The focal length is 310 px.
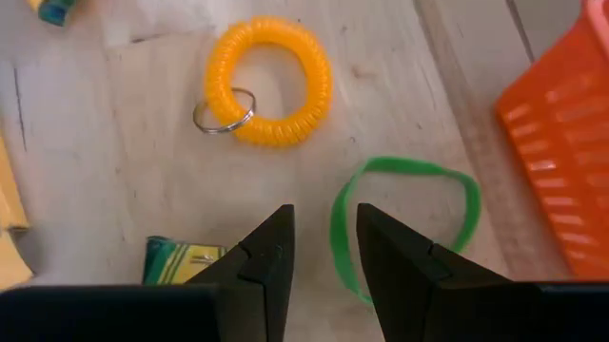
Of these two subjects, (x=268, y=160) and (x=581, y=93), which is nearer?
(x=581, y=93)

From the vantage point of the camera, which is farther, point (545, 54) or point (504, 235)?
point (504, 235)

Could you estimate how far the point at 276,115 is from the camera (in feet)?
0.40

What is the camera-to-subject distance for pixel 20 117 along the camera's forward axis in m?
0.12

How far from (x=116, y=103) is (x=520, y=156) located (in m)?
0.16

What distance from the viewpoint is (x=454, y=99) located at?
0.13m

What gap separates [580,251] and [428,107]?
2.99 inches

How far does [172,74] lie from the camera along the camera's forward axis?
123mm

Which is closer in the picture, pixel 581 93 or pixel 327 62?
pixel 581 93

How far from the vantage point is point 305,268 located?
0.378ft

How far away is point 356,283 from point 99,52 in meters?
0.14

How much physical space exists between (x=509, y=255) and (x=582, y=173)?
4.1 centimetres

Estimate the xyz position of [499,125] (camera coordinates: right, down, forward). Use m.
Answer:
(0.082, -0.018, 0.129)

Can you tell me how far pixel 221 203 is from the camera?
117 millimetres

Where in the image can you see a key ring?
(271, 81)

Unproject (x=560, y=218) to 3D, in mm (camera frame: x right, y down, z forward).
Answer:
(96, 18, 115)

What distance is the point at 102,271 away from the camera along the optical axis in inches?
4.34

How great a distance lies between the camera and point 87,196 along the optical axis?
0.374 feet
